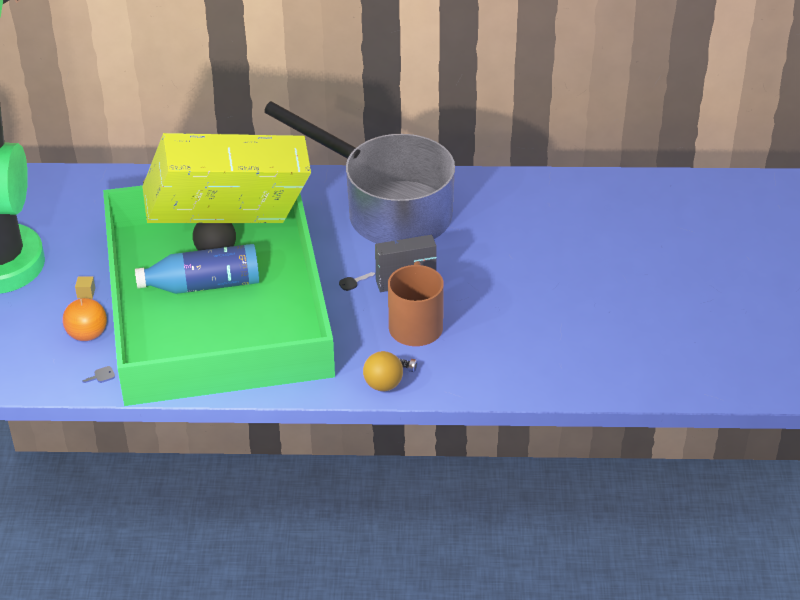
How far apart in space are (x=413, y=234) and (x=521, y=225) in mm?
179

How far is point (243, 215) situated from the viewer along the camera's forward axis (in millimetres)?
2474

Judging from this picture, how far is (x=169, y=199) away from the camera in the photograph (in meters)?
2.39

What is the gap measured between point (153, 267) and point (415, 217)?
1.330ft

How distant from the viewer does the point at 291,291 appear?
2462 millimetres

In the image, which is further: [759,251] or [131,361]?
[759,251]

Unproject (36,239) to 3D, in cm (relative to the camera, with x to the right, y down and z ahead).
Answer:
(-55.9, -9.3, 250.8)

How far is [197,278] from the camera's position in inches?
95.50

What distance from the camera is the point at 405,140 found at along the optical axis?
8.543ft

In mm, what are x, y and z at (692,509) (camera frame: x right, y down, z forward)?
(604, 433, 3365)

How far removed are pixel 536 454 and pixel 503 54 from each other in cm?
101.9

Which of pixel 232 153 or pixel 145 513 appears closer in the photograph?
pixel 232 153

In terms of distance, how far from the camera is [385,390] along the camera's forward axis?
229.0cm

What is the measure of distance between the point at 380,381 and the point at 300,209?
357mm

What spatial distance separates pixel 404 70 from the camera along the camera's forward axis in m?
2.81

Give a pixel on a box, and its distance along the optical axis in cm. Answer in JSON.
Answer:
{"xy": [225, 178], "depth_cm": 235.8}

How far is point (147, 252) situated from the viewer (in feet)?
8.31

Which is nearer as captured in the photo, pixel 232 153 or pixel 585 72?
pixel 232 153

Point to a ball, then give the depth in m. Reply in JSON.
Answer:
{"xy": [383, 371], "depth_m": 2.270}
